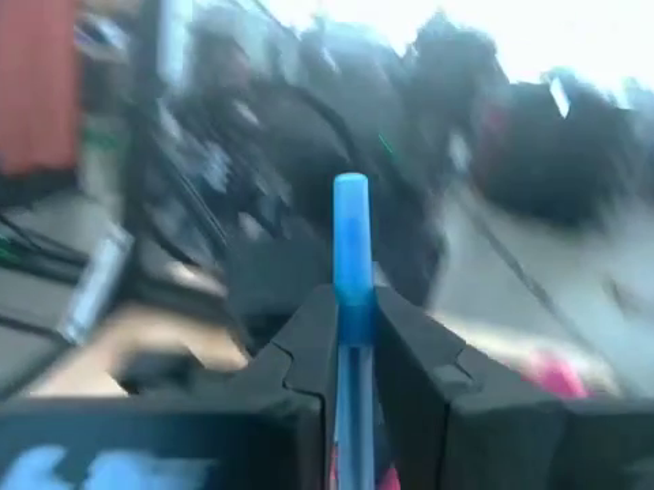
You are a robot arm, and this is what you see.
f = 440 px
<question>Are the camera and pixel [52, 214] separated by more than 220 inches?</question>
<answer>No</answer>
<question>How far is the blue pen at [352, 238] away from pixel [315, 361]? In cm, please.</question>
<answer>4.1</answer>
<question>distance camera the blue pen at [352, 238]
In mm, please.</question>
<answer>106</answer>
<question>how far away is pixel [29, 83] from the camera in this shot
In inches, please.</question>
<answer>92.2</answer>
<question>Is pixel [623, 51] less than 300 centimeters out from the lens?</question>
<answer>No</answer>
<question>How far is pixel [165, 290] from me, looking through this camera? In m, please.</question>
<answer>0.619</answer>
